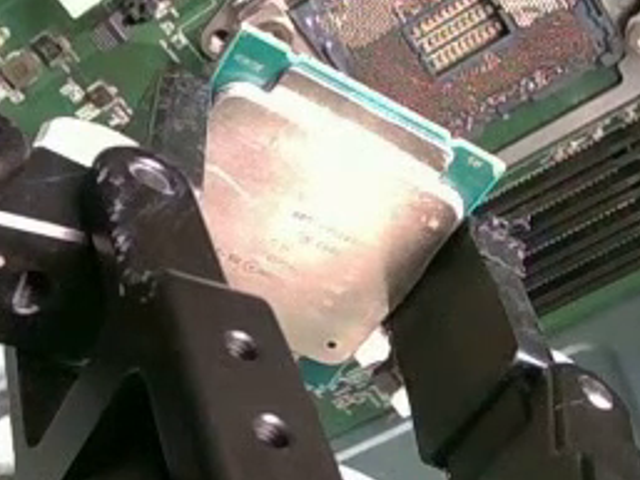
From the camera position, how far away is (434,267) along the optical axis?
15.3 centimetres

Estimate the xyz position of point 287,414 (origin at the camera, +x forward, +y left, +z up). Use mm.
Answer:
(83, 3, -15)

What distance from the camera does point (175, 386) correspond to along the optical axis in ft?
0.271

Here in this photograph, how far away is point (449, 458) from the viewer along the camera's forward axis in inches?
5.03

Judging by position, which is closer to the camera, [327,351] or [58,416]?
[58,416]

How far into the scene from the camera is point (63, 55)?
0.232 metres

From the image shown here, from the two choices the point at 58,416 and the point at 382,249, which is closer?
the point at 58,416

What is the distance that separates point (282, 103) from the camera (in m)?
0.143

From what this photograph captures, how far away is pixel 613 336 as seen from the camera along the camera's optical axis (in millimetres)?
263

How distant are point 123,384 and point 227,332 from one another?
1.2 centimetres

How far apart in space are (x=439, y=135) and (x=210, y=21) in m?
0.096

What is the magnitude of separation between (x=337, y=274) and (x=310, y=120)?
0.080 feet

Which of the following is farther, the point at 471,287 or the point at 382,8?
the point at 382,8

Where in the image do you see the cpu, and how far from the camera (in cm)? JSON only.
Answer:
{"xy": [322, 215], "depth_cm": 14.8}

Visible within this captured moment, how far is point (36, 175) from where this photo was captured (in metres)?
0.113

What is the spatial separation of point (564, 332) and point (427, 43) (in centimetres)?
9.4

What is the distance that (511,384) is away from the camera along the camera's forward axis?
12.6cm

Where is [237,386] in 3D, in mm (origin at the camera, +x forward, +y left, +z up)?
(84, 7, -12)
